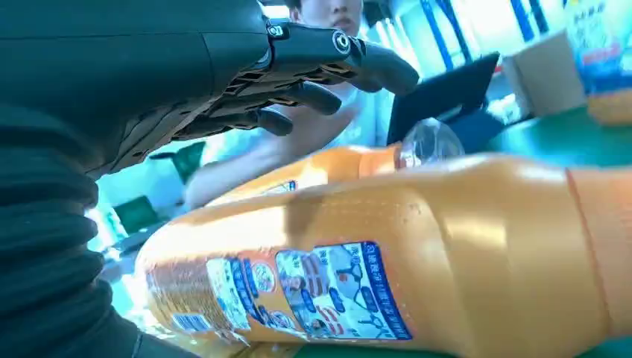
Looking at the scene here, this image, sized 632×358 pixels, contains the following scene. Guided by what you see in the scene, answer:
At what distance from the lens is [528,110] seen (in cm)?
50.4

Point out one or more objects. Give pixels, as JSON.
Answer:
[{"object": "orange bottle", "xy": [417, 254]}]

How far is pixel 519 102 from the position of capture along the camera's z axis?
19.93 inches

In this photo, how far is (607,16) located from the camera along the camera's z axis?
10.88 inches

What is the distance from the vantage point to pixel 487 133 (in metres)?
0.49

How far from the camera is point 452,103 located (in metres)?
0.47
